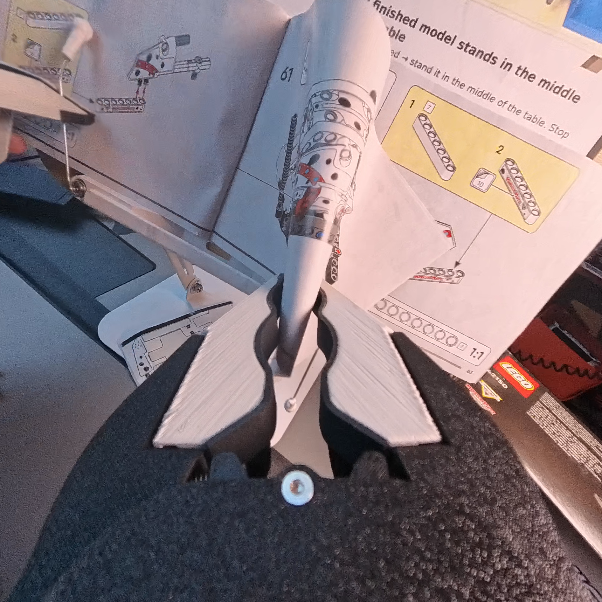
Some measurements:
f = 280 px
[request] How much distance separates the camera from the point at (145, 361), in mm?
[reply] 278
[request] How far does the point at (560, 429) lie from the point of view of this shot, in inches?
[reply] 7.9
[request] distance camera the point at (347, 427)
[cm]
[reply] 6.8
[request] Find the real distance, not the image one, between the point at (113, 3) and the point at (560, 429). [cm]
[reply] 38.7
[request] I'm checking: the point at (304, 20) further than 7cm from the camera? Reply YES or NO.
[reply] YES
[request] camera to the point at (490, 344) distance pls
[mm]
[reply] 166
